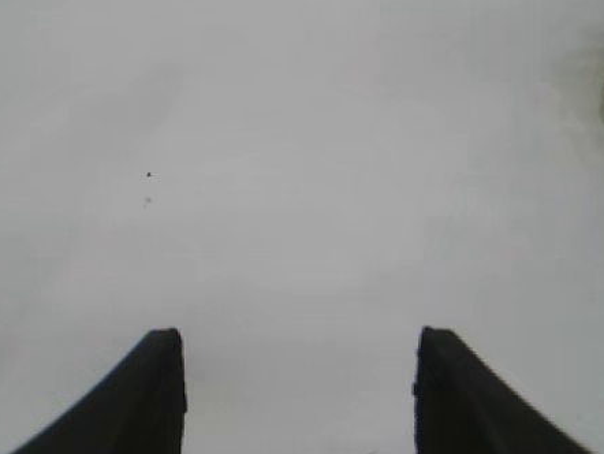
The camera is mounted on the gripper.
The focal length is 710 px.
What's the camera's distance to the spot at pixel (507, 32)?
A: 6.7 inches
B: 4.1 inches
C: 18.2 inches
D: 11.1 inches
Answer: C
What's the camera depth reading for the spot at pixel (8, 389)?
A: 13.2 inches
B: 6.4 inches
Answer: A
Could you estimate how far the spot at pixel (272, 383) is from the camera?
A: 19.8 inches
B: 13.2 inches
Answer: B
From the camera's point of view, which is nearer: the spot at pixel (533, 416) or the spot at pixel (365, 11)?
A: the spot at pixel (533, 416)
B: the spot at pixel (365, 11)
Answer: A
